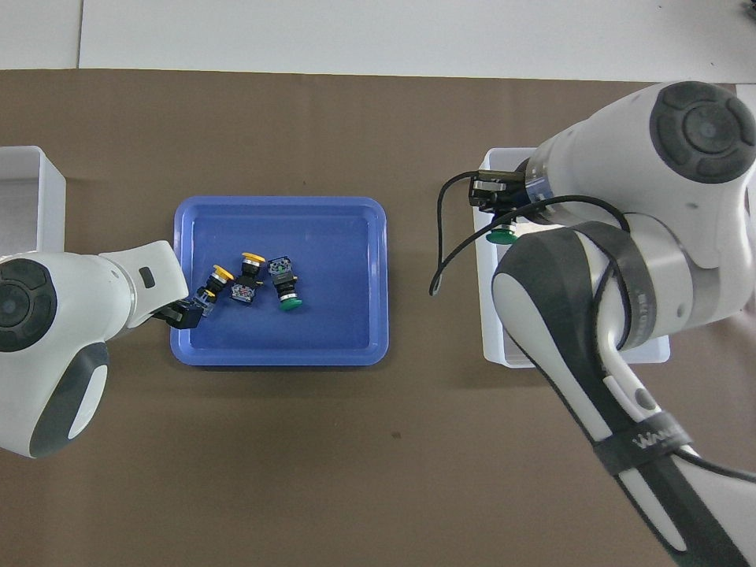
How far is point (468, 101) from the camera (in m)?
0.928
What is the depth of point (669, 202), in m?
0.364
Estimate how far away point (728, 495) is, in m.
0.315
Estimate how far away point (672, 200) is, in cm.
36.2
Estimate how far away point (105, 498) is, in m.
0.829
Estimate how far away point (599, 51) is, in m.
0.941
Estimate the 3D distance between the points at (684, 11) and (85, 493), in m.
1.302
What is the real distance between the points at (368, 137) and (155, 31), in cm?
41.4
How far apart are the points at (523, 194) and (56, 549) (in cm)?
81.6
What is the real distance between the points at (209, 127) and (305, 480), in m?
0.602
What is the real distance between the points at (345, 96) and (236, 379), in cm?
51.1
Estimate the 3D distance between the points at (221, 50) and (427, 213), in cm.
45.3
